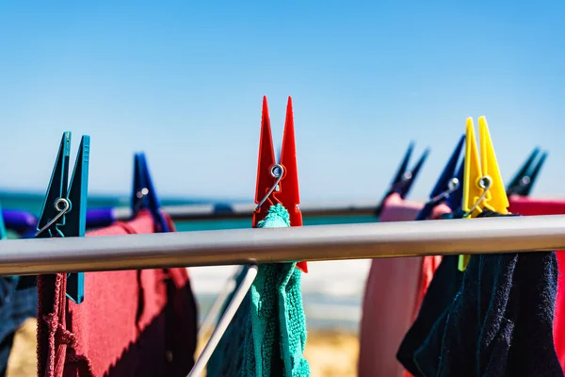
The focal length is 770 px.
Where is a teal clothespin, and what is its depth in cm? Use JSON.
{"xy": [67, 204], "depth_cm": 32.1}
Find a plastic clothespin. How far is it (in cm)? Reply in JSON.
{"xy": [279, 173], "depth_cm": 33.1}
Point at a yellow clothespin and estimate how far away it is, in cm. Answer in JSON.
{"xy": [481, 179], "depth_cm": 36.2}
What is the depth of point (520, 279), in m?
0.324
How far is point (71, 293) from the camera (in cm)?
32.5
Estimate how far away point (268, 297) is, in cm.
31.7
